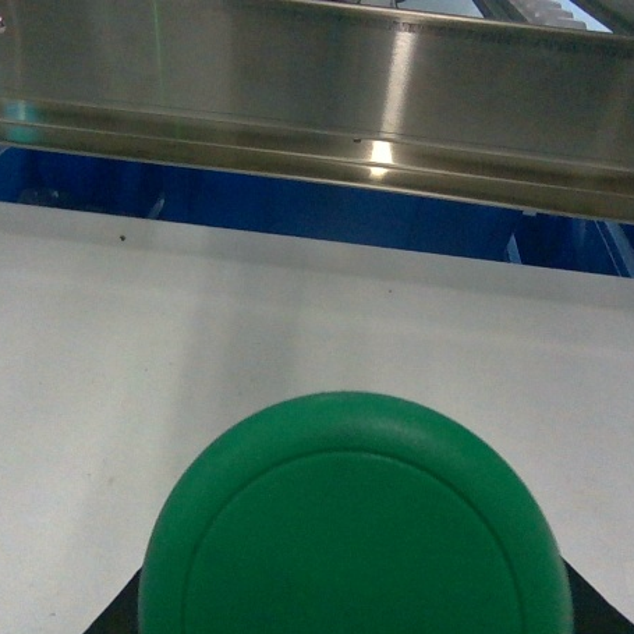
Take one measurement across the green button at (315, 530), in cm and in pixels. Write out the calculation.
Real size ≈ 4.8 cm
Endpoints: (153, 530), (551, 530)
Size in the image = 551 - 153 = 398 px
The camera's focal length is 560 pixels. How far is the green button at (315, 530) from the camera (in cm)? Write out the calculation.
Depth = focal length * real size / size in the image = 560 * 4.8 / 398 = 6.8 cm
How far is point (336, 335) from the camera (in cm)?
38.4
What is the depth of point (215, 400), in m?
0.343
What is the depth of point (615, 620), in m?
0.069
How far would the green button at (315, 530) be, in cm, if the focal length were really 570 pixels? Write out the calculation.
Depth = focal length * real size / size in the image = 570 * 4.8 / 398 = 6.9 cm
